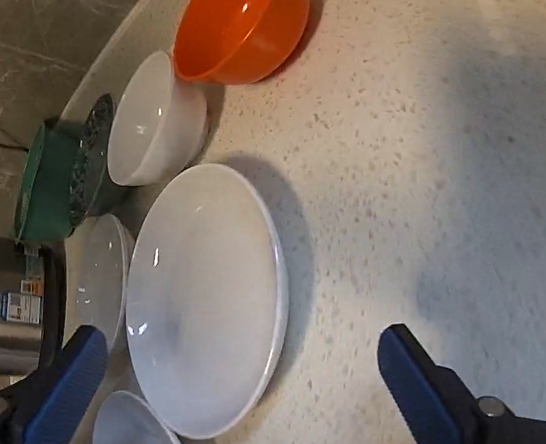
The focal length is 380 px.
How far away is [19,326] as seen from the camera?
18.51 inches

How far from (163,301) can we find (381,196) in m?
0.199

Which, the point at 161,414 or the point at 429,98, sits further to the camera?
the point at 161,414

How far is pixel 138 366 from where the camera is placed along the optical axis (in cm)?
26.3

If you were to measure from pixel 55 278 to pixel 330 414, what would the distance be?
1.734ft

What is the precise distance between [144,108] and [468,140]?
28.4 centimetres

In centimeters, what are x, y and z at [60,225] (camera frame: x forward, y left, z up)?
(53.4, 33.6, -0.4)

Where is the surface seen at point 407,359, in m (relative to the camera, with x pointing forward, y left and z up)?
(0.090, -0.036, -0.035)

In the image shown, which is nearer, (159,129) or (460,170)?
(460,170)

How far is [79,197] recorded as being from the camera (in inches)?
16.07

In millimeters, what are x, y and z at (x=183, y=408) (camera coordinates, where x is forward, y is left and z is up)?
(227, 58, -125)

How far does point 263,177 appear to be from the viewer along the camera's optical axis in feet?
0.775

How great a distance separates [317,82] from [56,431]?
21.4 centimetres

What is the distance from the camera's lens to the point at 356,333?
0.168m

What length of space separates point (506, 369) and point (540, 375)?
0.014 metres

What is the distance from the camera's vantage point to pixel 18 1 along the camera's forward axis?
302 mm

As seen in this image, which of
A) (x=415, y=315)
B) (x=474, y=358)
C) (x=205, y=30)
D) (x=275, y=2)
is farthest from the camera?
(x=205, y=30)

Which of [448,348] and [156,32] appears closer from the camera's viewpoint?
[448,348]

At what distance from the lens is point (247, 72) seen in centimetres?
21.7

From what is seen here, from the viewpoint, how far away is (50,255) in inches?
22.27

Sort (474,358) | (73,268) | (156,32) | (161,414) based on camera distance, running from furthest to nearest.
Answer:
1. (73,268)
2. (156,32)
3. (161,414)
4. (474,358)

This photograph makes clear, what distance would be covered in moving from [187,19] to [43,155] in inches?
13.31

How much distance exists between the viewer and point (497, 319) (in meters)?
0.123
